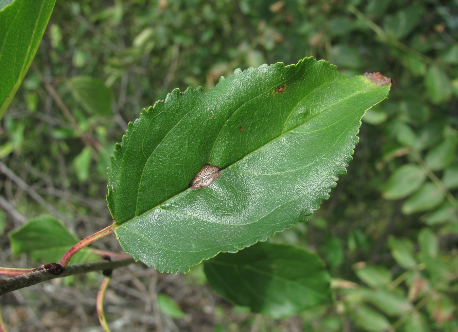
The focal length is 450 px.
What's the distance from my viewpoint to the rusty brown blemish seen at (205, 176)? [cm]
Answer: ~10.7 cm
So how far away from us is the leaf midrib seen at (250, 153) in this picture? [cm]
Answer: ~10.5 cm
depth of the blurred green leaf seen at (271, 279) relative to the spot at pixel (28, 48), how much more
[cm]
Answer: ~5.0 cm
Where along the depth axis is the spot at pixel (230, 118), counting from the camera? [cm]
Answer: ~10.4 cm
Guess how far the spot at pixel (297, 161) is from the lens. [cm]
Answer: ~10.2 cm
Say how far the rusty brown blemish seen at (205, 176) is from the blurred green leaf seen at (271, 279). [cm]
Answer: ~5.8 cm
